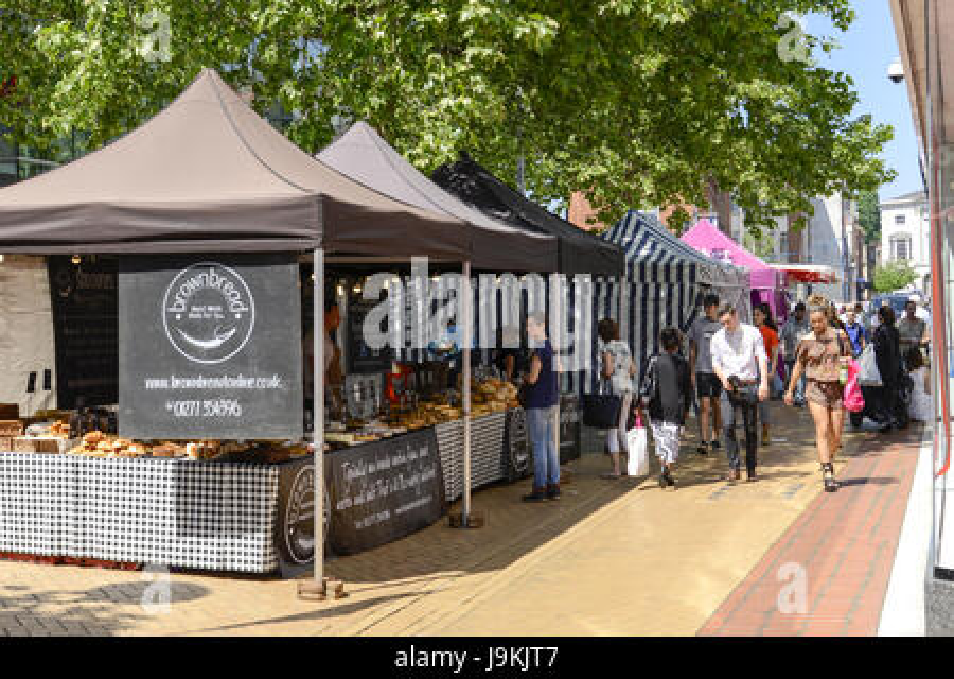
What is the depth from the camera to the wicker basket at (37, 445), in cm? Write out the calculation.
Edge pixels: (12, 444), (62, 446)
Real span parallel to the image plane ≈ 38.1 cm
Span in pixels = √((62 - 12)² + (446 - 444)²) = 50 px
Focal length ≈ 1140 px
Distance from the camera = focal length · real span / span in pixels = 1140 · 38.1 / 50 = 868.7 cm
